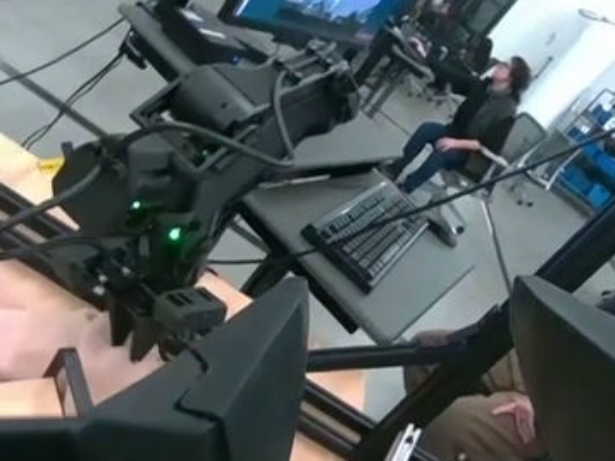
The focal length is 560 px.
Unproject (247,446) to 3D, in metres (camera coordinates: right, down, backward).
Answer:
(-0.007, 0.027, -0.070)

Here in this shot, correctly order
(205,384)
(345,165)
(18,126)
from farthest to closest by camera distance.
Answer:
(18,126) > (345,165) > (205,384)

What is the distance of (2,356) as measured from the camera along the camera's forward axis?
0.58 metres

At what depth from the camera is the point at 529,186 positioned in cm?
509.8

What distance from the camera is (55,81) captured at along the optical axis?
2.56 meters

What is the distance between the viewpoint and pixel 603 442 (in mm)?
72

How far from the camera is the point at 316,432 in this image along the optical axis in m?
0.73

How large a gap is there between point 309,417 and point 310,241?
0.30 m

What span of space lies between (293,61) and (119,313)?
11.73 inches

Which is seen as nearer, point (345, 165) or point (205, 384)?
point (205, 384)

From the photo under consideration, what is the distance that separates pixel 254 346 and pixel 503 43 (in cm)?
525.0

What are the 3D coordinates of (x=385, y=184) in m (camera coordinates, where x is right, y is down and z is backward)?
(0.184, -0.107, -1.294)

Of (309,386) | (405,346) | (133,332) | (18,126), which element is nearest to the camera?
(133,332)

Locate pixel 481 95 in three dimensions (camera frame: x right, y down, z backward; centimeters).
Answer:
(106.3, -82.4, -328.4)

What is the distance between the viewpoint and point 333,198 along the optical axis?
110.4 cm

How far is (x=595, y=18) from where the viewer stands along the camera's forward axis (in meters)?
4.45

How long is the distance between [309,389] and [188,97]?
45.8cm

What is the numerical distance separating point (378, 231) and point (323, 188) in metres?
0.14

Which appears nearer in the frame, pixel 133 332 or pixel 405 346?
pixel 133 332

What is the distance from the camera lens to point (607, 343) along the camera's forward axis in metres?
0.07

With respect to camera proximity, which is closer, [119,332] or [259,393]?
[259,393]

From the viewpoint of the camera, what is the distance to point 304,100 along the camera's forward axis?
0.55 metres

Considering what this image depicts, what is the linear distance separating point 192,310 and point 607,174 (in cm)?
502.7
